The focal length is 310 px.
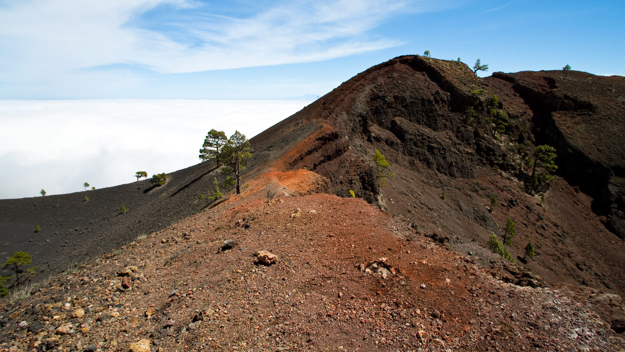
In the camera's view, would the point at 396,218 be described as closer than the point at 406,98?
Yes

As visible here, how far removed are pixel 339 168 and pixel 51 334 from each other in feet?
73.3

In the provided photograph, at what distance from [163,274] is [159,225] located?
2036 cm

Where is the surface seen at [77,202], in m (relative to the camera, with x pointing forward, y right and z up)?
(45.62, -34.53, -3.91)

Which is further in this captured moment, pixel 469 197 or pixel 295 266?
pixel 469 197

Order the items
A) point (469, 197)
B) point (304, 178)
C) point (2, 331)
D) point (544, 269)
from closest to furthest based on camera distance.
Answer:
point (2, 331)
point (304, 178)
point (544, 269)
point (469, 197)

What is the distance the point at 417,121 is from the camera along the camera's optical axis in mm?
43281

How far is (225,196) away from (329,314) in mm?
19662

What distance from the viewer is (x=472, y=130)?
4412cm

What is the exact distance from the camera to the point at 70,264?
1094 inches

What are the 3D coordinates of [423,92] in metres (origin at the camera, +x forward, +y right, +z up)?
(44.41, 15.89, 11.86)

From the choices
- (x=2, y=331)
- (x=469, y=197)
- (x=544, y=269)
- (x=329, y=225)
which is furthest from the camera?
(x=469, y=197)

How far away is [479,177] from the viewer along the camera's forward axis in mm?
41406

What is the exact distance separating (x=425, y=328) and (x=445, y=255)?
379 centimetres

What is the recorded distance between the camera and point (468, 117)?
44.8 metres

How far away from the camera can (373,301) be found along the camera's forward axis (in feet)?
30.9

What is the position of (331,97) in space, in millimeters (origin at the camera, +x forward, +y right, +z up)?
(44344, 2752, 11165)

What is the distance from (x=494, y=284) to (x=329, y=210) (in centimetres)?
793

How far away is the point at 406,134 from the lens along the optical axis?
4091 centimetres

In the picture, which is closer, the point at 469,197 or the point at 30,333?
the point at 30,333

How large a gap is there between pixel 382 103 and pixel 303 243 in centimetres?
3336

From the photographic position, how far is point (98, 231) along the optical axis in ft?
121

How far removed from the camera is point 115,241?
31.3 metres
